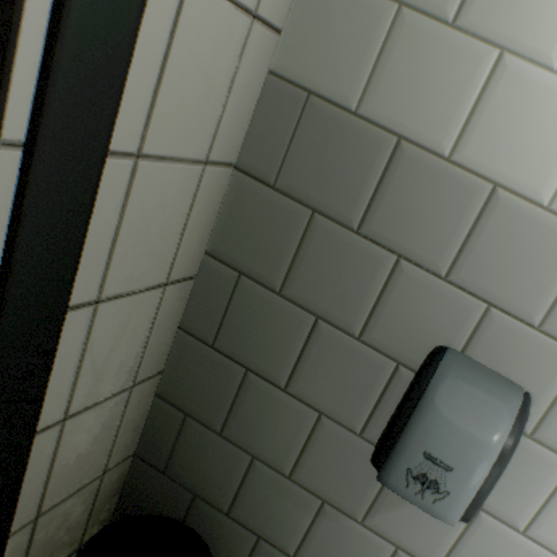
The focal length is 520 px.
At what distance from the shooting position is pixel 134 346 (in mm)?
1433

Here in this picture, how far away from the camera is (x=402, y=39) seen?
1.19 metres

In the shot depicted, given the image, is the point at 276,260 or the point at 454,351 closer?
the point at 454,351

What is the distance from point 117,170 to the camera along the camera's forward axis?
1.07 meters

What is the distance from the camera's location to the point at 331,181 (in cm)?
132

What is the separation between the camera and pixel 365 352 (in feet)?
4.41

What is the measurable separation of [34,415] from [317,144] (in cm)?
89

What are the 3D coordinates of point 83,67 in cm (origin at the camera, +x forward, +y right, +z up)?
(87, -29, 31)

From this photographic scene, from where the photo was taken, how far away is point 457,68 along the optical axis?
3.77 feet

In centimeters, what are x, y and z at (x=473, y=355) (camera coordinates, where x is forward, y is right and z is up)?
(122, 49, -19)

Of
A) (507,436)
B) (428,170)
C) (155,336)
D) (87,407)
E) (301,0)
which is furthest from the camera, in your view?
(155,336)

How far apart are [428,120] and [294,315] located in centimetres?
60

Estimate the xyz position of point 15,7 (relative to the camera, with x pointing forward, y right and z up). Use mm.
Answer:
(773, -333, 347)

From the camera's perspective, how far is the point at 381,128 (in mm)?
1243

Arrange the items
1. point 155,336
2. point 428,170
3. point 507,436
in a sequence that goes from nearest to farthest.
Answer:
1. point 507,436
2. point 428,170
3. point 155,336

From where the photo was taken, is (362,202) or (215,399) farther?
(215,399)

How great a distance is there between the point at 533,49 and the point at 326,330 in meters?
0.81

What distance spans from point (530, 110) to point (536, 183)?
155 mm

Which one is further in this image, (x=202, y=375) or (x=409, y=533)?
(x=202, y=375)

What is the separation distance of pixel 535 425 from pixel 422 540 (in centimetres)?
48

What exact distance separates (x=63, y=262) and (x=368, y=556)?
1.14m

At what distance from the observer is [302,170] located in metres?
1.35

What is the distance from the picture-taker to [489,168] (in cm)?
115
